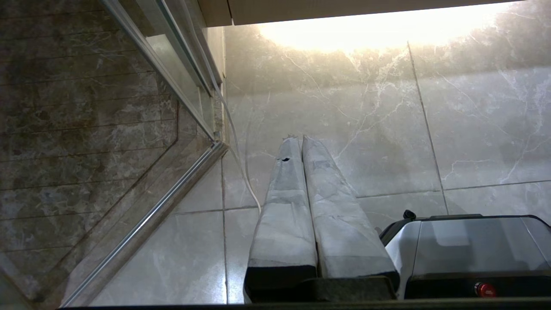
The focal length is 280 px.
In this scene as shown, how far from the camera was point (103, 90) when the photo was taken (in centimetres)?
80.1

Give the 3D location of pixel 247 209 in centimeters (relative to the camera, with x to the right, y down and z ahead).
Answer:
(-6.3, 12.4, 73.1)

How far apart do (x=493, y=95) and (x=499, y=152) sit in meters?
0.17

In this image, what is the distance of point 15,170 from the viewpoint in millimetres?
747

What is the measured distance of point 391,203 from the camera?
0.73 metres

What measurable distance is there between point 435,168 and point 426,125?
12.7 cm

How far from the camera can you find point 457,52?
827 mm

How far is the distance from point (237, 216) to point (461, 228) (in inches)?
19.19

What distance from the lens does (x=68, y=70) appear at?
820 millimetres

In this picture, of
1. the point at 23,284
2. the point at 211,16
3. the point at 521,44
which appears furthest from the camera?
the point at 521,44

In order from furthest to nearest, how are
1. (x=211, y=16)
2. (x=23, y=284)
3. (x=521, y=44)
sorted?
(x=521, y=44)
(x=23, y=284)
(x=211, y=16)

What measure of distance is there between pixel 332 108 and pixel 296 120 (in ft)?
0.36

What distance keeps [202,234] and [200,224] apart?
0.078 ft

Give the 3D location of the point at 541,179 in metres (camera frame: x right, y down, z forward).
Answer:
(0.718, 0.043, 0.728)

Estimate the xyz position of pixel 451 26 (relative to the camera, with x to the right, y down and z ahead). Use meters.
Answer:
(0.560, -0.425, 0.850)

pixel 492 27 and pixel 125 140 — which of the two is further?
pixel 492 27

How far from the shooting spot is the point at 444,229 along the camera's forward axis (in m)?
0.47

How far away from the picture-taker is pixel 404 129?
2.540 ft

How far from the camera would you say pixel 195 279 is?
0.69 meters

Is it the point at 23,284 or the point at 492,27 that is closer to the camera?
the point at 23,284

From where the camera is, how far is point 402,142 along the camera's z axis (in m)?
0.77

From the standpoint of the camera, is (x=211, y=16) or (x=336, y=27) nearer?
(x=211, y=16)

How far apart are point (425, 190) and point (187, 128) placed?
2.193 ft
